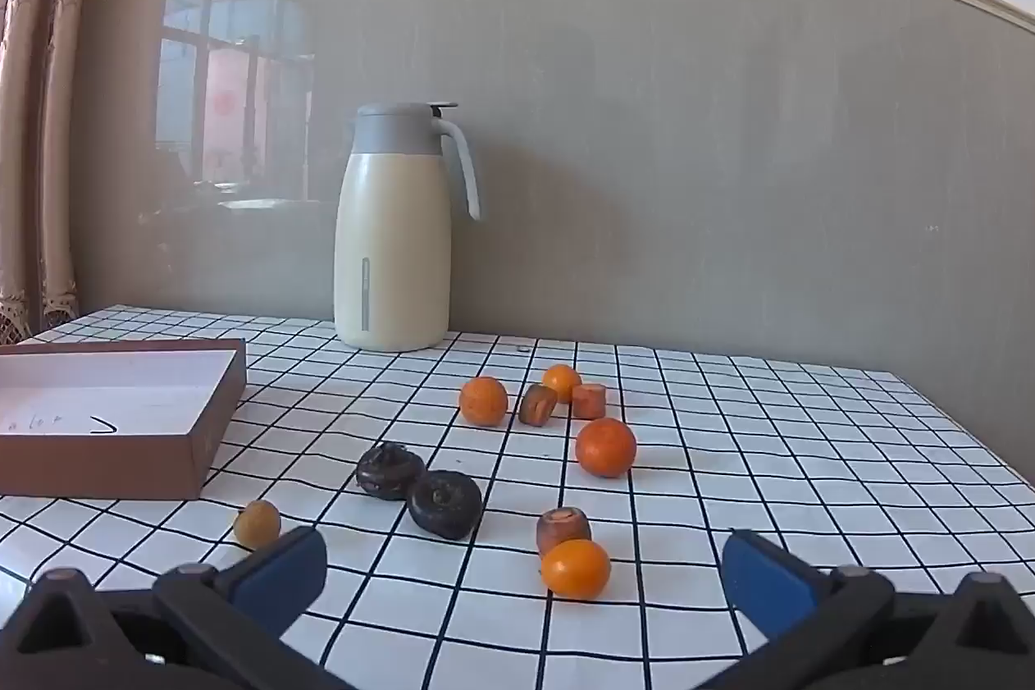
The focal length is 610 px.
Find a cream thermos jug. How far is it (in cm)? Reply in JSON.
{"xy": [393, 218], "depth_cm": 62.6}
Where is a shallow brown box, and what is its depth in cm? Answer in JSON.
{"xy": [60, 418], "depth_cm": 42.9}
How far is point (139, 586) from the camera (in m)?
0.267
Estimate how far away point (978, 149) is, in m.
0.631
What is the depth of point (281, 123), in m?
0.731
